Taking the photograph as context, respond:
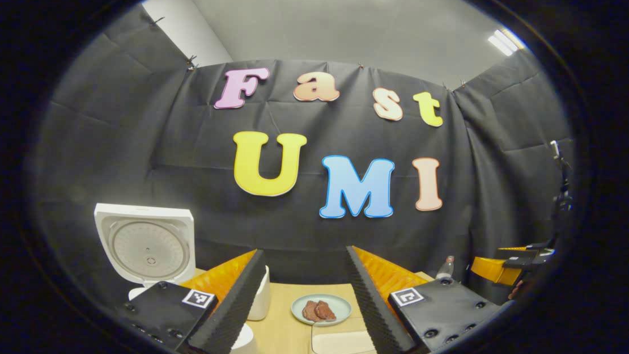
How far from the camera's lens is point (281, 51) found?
2052mm

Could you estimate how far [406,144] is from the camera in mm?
825

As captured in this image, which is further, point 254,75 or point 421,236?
point 254,75

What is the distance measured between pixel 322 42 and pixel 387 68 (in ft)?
3.317

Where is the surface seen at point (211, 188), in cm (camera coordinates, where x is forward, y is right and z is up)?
(79.4, -50.9, -6.9)

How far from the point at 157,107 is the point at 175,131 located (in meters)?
0.237

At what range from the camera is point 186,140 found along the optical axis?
805mm

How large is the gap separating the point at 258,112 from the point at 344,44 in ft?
6.655

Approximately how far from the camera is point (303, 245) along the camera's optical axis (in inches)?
31.42

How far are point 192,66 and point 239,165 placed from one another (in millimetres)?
1104

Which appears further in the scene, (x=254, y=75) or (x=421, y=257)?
(x=254, y=75)

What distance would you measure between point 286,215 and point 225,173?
37.7cm

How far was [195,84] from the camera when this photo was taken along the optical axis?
0.871 m

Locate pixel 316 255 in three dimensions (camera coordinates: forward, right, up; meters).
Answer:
(0.796, 0.014, -0.425)

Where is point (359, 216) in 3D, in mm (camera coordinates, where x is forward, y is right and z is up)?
(813, 213, -210)

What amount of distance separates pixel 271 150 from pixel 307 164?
0.196m

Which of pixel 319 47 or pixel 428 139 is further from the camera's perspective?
pixel 319 47

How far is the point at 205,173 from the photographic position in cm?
79.8

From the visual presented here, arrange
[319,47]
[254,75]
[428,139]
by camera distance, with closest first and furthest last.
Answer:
[428,139] → [254,75] → [319,47]

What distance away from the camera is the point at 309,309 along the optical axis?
0.490 m

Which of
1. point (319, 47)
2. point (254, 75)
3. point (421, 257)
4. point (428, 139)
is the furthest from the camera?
point (319, 47)

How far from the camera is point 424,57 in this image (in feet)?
5.178

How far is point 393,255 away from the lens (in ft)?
2.400
